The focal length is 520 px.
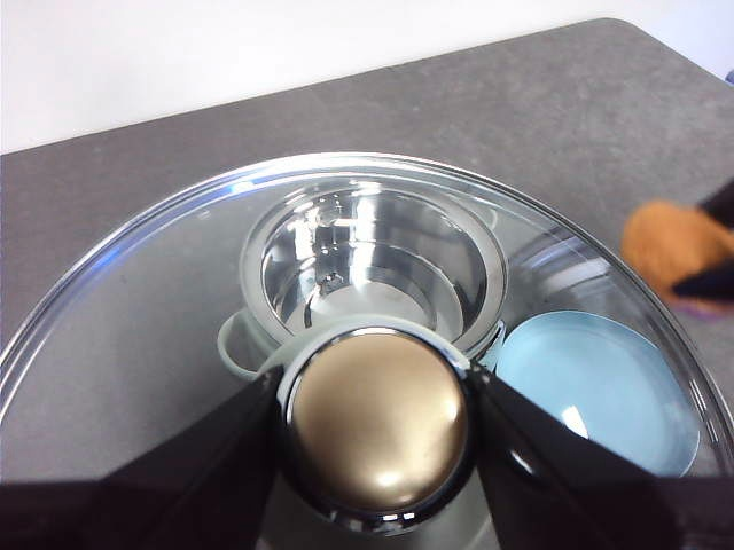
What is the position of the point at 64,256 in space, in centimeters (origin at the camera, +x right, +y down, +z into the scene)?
(-37.1, -2.3, 62.6)

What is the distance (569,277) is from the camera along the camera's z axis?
9.32 inches

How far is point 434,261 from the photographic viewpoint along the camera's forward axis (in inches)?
19.42

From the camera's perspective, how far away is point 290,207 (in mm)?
489

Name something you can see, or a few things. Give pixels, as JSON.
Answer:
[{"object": "clear glass lid", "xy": [139, 298]}]

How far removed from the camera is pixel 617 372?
0.544m

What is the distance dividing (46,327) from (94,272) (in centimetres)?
2.5

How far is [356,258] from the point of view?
1.566ft

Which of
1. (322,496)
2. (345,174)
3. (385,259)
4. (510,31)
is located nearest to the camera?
(322,496)

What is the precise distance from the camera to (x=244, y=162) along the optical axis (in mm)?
740

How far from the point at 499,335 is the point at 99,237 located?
49.7 centimetres

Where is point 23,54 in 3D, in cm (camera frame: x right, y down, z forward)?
(-44.1, -27.8, 65.2)

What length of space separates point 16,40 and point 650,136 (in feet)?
2.941

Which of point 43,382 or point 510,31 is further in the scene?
point 510,31

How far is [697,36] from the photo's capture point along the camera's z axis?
43.97 inches

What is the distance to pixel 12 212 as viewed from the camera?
66.9cm

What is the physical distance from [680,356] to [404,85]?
2.537ft

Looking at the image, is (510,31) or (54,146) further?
(510,31)
